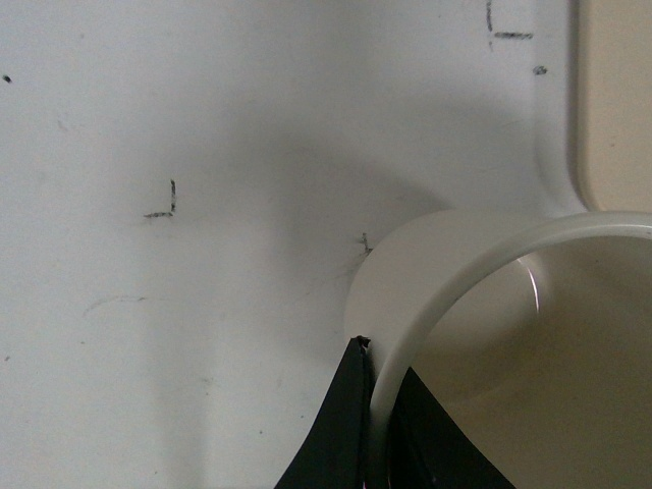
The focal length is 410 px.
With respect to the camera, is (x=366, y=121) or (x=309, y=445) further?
(x=366, y=121)

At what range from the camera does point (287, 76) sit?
0.561ft

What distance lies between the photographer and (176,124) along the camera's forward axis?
0.557ft

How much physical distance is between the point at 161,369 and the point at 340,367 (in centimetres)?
11.8

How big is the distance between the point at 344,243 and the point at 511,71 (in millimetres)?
104

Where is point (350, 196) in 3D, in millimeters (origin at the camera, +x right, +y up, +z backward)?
(11, 23, -174)

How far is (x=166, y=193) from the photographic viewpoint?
171 mm

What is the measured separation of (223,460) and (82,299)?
0.093 meters

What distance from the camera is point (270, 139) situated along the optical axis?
17.2cm

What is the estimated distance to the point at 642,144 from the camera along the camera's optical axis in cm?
17.8

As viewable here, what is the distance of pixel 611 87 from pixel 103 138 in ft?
0.720

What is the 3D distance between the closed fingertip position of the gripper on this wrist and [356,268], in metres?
0.075

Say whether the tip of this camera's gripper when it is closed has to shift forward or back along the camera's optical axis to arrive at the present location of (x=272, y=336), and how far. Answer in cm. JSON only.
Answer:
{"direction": "forward", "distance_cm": 7.3}

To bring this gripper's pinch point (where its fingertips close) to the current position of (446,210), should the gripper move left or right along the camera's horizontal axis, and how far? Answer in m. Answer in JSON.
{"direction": "right", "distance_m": 0.044}

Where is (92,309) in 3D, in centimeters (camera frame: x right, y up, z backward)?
(-9.9, -2.5, -17.1)

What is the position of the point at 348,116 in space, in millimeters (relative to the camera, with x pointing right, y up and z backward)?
(10, 57, -173)

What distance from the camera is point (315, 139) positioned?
6.79 inches

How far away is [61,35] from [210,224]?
9.9 centimetres

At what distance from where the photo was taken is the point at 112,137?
0.554ft

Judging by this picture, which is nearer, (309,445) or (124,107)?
(309,445)

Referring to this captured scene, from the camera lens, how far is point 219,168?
0.171 metres

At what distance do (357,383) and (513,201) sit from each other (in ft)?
0.436

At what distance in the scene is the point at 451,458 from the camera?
2.49 inches

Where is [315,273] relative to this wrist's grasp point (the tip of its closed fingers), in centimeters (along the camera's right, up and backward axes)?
(-1.3, 1.1, -7.3)

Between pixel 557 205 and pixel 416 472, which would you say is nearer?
pixel 416 472
